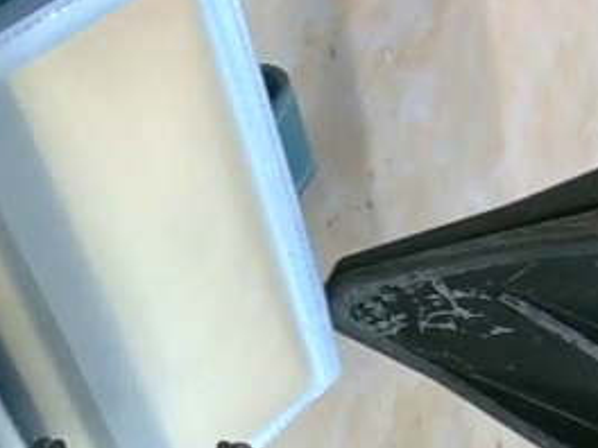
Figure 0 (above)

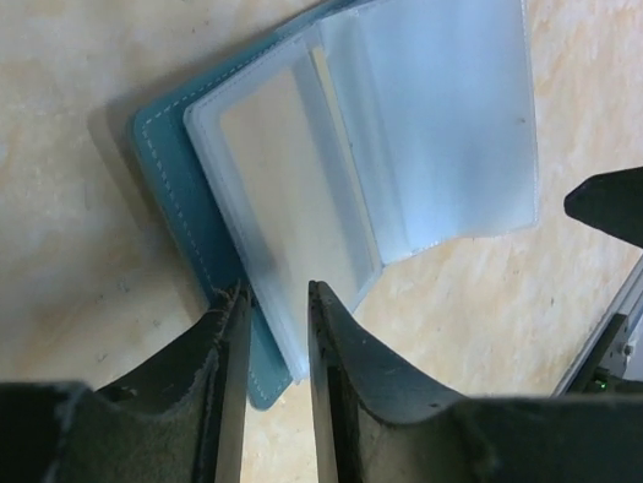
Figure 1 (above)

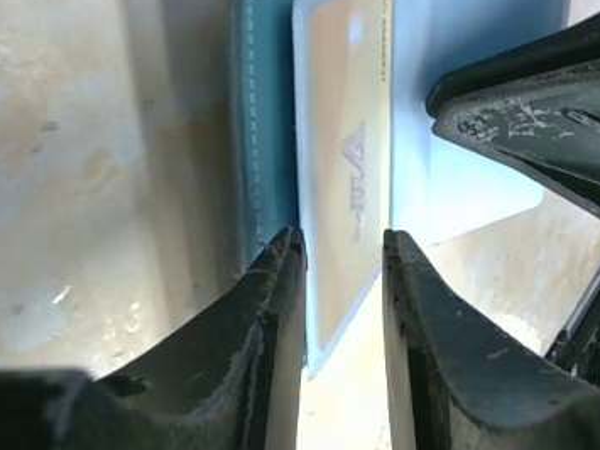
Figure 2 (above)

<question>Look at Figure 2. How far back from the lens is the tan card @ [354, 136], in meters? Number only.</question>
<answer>0.175</answer>
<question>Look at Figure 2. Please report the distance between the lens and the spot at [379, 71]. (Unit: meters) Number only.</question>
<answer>0.184</answer>
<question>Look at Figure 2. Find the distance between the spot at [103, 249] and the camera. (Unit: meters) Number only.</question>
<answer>0.152</answer>
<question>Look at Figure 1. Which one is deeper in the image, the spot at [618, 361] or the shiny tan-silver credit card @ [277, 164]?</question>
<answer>spot at [618, 361]</answer>
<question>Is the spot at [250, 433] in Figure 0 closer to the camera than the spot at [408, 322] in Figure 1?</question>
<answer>Yes.</answer>
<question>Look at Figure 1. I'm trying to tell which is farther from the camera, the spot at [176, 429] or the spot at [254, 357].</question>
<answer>spot at [254, 357]</answer>
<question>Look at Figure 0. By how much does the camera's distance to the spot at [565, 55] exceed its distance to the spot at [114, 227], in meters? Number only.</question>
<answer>0.251</answer>
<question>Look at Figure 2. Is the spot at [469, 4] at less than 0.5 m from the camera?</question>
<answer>Yes.</answer>
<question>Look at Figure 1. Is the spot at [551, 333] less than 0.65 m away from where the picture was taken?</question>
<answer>Yes.</answer>
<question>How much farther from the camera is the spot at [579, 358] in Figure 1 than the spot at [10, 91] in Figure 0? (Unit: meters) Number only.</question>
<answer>0.330</answer>
